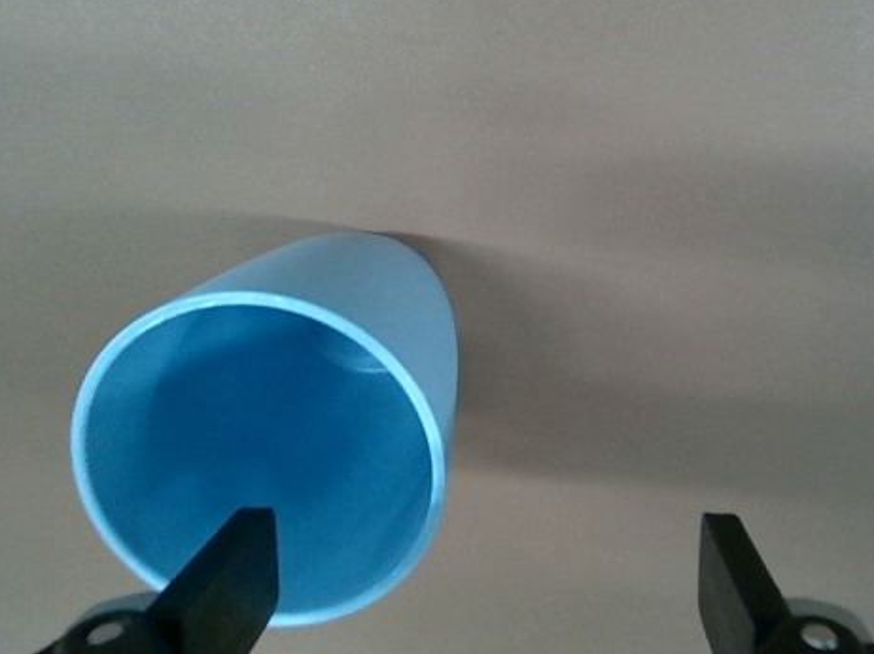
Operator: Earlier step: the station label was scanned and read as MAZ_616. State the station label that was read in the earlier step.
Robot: MAZ_616
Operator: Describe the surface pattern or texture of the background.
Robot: It is a plain, fine-grained surface with no printed pattern, crossed by soft shadows.
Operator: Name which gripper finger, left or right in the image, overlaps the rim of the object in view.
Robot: The left finger
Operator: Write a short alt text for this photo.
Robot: An empty blue cup on a plain greyish-beige surface, seen from above between two black gripper fingers.
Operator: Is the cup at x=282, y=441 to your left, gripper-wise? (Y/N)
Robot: Y.
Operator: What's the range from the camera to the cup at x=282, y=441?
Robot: 21.3 cm.
